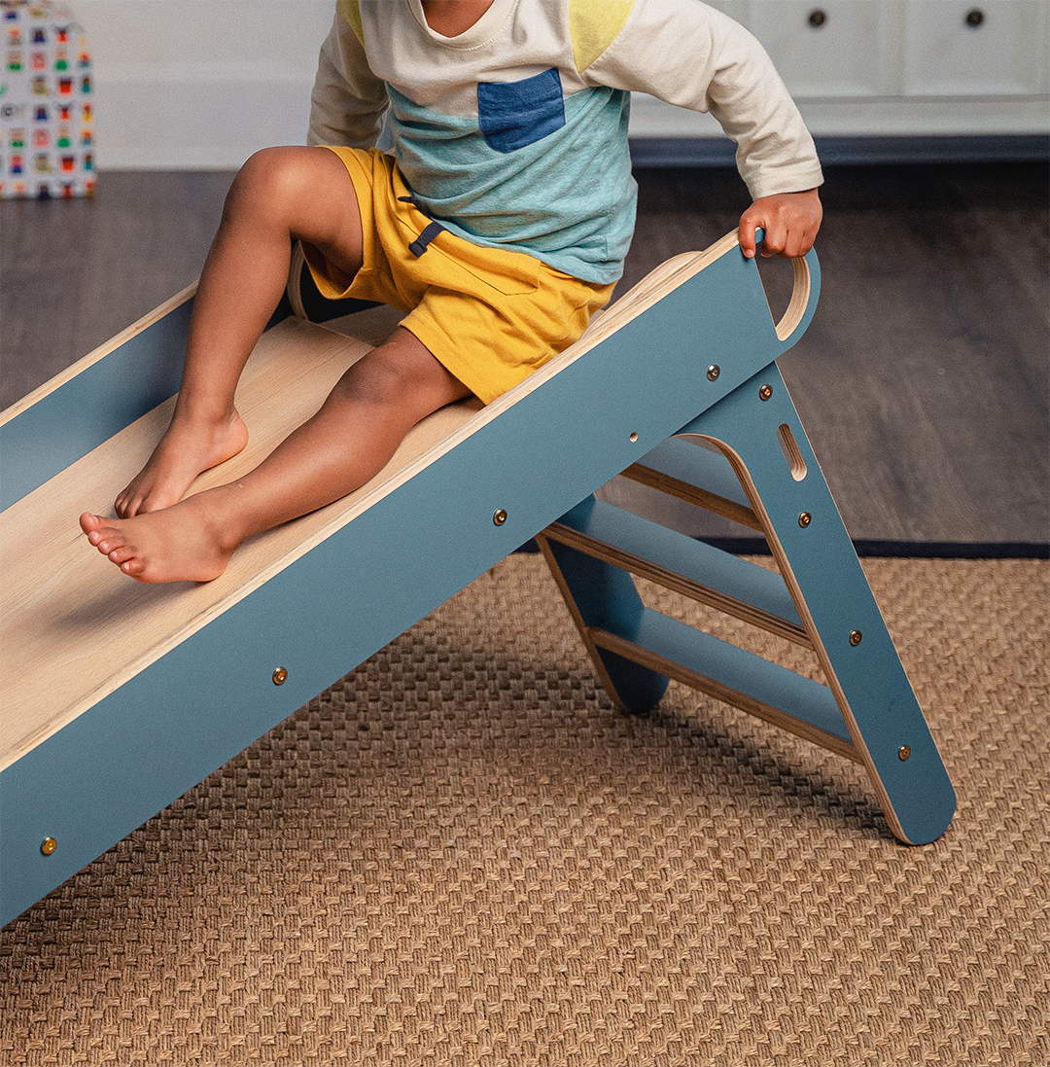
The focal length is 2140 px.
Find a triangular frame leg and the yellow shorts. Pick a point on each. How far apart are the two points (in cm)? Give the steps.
Triangular frame leg: pixel (813, 593), depth ≈ 192.8 cm
Yellow shorts: pixel (459, 287), depth ≈ 185.4 cm
Gap across the image ≈ 41.5 cm
Depth gap = 192.8 - 185.4 = 7.4 cm
Straight-line distance = √(gap across the image² + depth gap²) = √(41.5² + 7.4²) = 42.2 cm
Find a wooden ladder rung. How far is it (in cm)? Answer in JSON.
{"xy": [730, 677], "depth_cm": 207.4}
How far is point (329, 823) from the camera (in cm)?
208.7
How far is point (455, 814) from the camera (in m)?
2.099
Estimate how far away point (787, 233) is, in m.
1.818
